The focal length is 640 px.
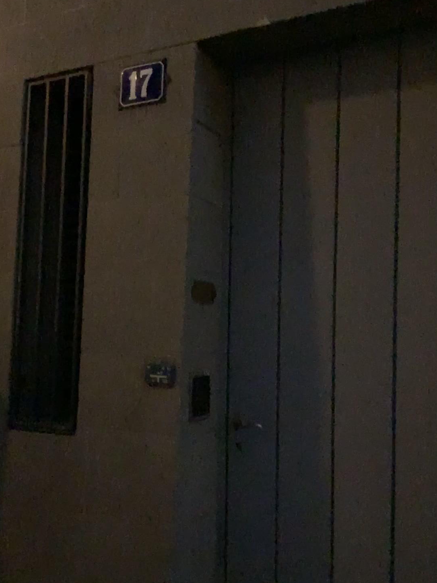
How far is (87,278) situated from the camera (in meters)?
2.43

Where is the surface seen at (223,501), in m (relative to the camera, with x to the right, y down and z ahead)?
(0.02, 0.79, 2.40)

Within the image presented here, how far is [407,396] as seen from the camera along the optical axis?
2154 mm

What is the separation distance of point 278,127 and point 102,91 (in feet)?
2.26

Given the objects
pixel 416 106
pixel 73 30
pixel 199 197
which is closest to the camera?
pixel 416 106

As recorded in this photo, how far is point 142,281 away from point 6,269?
0.70m

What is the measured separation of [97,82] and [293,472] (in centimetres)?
165

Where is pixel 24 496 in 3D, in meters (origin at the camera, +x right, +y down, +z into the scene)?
(-0.76, 0.80, 2.47)

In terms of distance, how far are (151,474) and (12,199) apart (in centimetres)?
127

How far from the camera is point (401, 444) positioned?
7.07 feet

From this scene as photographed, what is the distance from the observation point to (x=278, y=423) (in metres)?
2.35

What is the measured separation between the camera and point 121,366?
2.33m

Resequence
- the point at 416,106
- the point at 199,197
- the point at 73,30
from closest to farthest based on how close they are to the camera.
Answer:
the point at 416,106 < the point at 199,197 < the point at 73,30

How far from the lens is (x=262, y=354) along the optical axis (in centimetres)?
239

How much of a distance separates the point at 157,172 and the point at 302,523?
4.48 feet

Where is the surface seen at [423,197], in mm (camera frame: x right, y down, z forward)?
(673, -310, 2167)

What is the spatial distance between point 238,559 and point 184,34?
6.38 feet

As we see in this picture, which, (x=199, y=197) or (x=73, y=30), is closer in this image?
(x=199, y=197)

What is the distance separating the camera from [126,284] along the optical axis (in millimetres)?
2357

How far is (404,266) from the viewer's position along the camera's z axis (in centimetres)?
218

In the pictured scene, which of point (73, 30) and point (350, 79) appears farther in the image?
point (73, 30)

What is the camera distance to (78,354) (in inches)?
95.5
